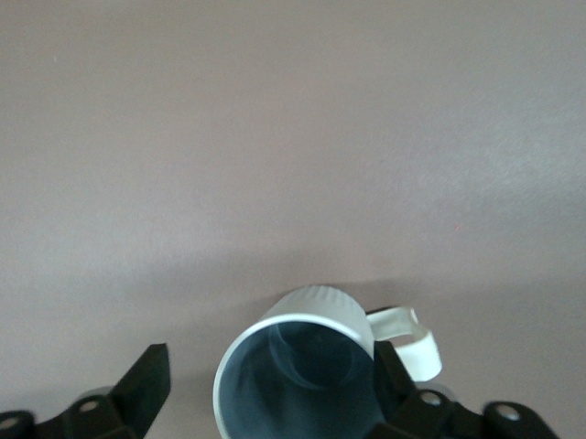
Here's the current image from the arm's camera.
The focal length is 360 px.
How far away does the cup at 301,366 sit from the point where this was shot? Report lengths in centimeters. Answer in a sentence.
The range from the camera to the cup at 301,366 is 23.3cm.
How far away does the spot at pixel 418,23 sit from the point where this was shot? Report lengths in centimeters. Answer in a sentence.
The range from the camera to the spot at pixel 418,23 is 24.4cm.
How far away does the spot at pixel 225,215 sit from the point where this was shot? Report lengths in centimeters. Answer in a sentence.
The range from the camera to the spot at pixel 225,215 is 26.2cm.
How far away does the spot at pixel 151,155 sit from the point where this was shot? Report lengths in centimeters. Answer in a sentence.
The range from the camera to the spot at pixel 151,155 is 27.2cm.
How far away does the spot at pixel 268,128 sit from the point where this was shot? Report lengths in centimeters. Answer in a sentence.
The range from the camera to the spot at pixel 268,128 is 25.8cm.
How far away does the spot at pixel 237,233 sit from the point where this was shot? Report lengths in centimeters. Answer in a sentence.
The range from the camera to the spot at pixel 237,233 is 26.1cm.
